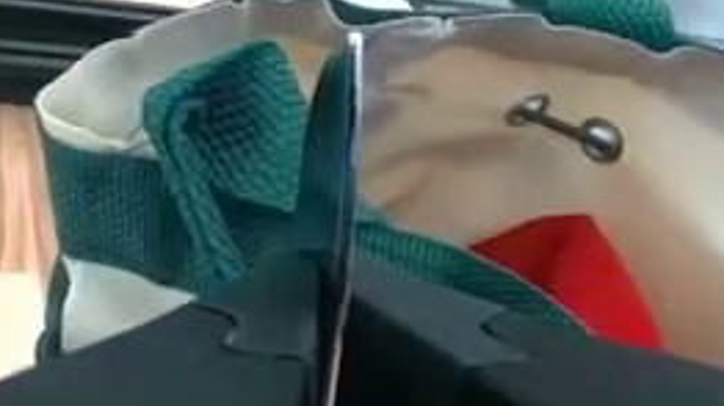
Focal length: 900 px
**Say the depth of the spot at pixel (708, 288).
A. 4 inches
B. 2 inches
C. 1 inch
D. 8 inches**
D.

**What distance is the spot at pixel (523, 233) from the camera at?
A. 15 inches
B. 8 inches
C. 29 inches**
B.

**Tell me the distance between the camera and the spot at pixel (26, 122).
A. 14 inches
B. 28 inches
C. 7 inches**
A.

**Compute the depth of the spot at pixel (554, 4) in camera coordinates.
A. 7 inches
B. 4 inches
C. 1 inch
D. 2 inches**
A.

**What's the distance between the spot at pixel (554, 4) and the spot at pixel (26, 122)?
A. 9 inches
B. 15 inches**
A.

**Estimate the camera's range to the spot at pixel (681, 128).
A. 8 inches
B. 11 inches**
A.

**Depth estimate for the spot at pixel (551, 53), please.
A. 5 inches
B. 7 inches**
B.

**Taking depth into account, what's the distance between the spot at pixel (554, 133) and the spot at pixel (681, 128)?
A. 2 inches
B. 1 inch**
B.

